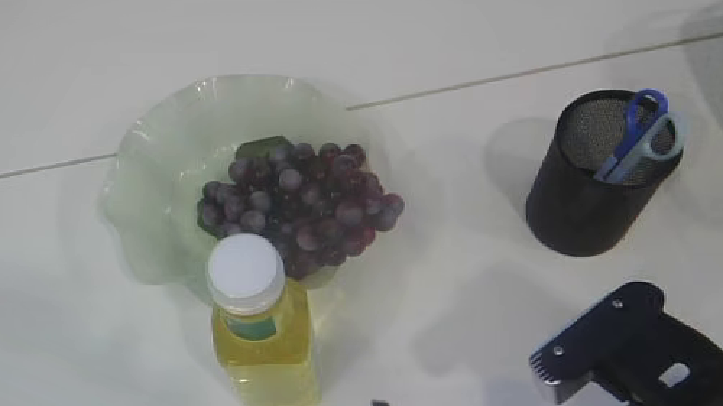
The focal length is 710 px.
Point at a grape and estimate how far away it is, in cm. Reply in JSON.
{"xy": [349, 213], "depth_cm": 49.3}
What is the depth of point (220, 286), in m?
0.36
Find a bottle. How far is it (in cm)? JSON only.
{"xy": [262, 318], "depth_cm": 39.0}
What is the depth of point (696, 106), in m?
0.61
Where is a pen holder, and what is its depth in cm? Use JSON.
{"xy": [580, 214], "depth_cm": 51.6}
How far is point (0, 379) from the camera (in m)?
0.58
